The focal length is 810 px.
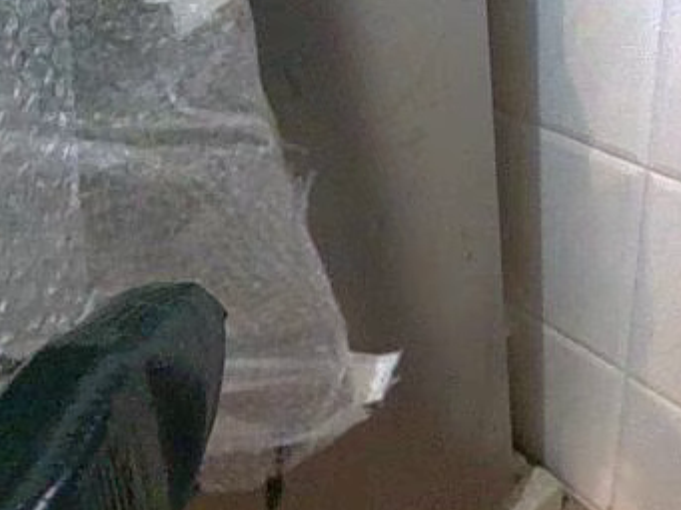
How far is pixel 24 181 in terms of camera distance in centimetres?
34.9

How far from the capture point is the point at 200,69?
0.423 meters

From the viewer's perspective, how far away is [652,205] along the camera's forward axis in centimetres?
63.7

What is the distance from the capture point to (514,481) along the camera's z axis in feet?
3.163

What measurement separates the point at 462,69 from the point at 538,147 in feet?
0.366

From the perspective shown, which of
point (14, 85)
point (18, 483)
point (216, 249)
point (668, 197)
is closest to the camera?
point (18, 483)

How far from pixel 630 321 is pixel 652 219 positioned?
0.121 metres

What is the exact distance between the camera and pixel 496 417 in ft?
2.947

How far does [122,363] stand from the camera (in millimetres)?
77

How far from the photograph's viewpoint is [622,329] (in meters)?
0.737

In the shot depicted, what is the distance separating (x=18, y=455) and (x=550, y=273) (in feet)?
2.468

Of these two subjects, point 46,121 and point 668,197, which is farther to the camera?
point 668,197

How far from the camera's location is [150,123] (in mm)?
399

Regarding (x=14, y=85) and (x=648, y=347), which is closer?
(x=14, y=85)

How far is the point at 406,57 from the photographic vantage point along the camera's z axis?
60.1 centimetres

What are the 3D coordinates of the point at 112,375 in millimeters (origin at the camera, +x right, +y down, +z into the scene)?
(-20, 11, 75)

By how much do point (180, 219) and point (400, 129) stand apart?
0.821 ft

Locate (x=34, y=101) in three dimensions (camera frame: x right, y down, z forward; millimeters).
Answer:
(-125, -63, 350)

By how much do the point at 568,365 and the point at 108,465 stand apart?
2.651 feet

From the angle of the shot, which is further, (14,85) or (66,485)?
(14,85)

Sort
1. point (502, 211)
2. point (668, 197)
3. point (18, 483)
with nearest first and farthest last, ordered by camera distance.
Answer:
point (18, 483) < point (668, 197) < point (502, 211)

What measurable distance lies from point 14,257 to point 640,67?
452 mm

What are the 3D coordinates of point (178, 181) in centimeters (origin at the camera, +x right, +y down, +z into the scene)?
(-8.0, -3.7, 41.9)
